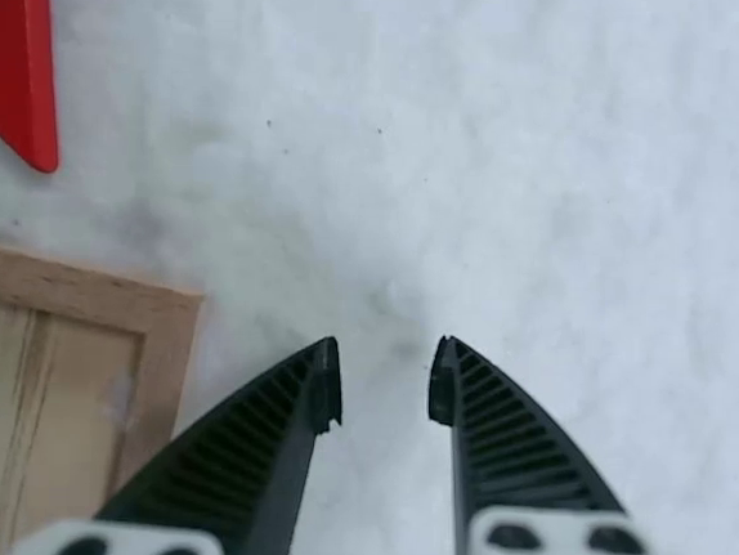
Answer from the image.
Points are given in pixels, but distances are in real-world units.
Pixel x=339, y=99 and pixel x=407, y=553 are 10.4 centimetres apart.
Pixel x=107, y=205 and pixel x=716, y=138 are 13.2 centimetres apart.
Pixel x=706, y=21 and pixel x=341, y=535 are 14.0 centimetres apart.
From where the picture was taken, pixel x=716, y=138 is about 12.7 centimetres away.
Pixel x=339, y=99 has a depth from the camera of 12.1 centimetres.
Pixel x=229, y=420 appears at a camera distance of 9.8 centimetres.
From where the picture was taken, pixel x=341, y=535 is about 13.5 centimetres away.
